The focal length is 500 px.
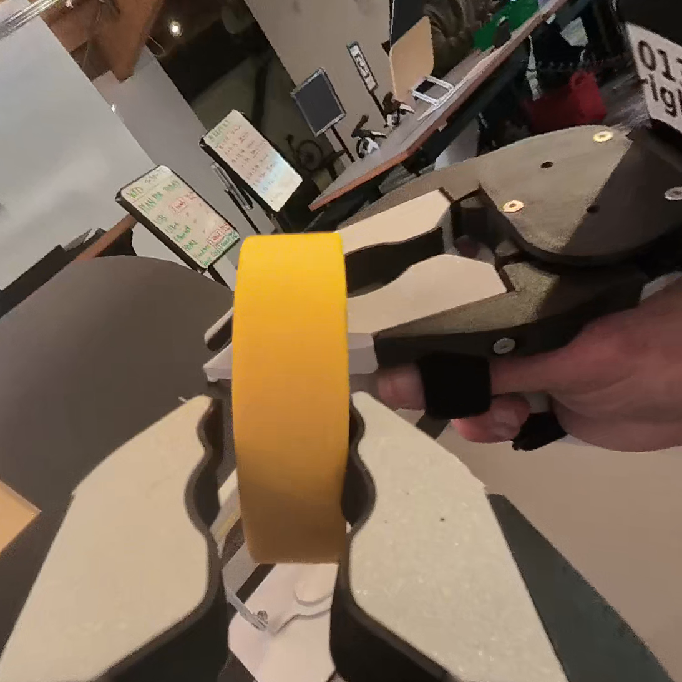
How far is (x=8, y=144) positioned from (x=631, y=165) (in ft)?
16.299

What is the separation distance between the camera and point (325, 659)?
15.49 inches

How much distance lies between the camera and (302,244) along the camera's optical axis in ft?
0.421

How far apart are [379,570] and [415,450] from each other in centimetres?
3.4

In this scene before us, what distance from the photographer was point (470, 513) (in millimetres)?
87

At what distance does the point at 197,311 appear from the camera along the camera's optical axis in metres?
0.518

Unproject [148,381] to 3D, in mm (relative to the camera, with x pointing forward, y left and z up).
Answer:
(455, 183, -41)

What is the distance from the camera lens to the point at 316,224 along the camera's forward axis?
3511 mm

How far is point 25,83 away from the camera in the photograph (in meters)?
4.200

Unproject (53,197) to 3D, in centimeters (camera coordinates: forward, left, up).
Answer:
(421.1, 239.7, 114.0)

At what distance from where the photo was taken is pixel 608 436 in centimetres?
21.1

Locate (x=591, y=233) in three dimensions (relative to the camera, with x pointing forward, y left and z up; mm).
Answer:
(162, -70, 28)

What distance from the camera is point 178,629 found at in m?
0.059

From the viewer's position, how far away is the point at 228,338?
192 mm
